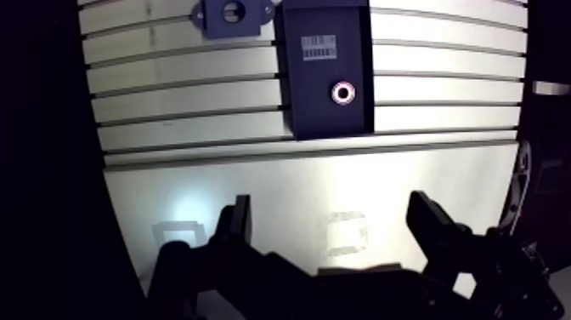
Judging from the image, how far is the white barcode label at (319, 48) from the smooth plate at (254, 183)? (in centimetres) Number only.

23.7

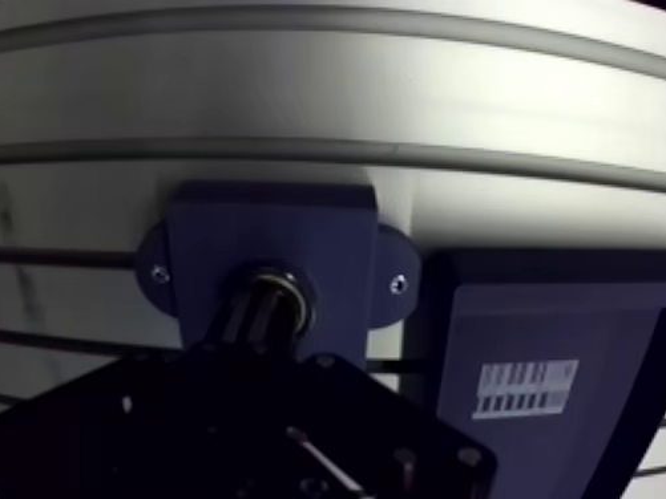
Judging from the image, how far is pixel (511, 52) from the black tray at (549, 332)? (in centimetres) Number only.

12.4

